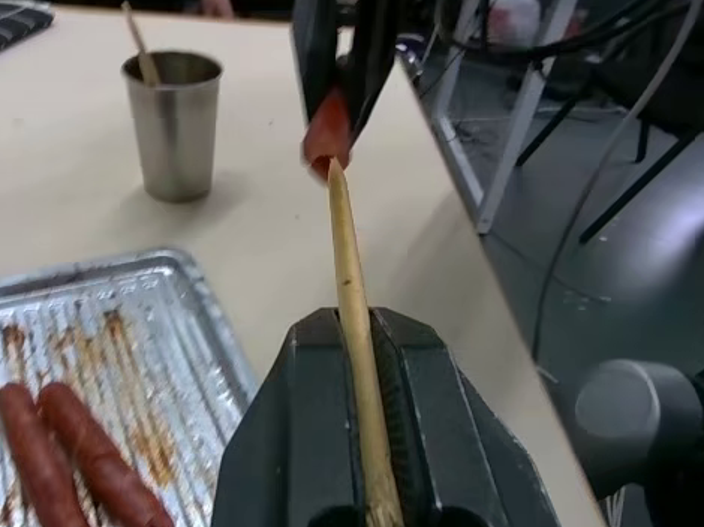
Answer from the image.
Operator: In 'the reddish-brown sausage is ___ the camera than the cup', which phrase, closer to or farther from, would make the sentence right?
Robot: Closer to.
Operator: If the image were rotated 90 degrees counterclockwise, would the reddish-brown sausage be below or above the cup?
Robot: Below.
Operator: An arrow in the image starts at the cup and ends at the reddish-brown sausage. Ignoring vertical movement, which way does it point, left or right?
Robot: Left.
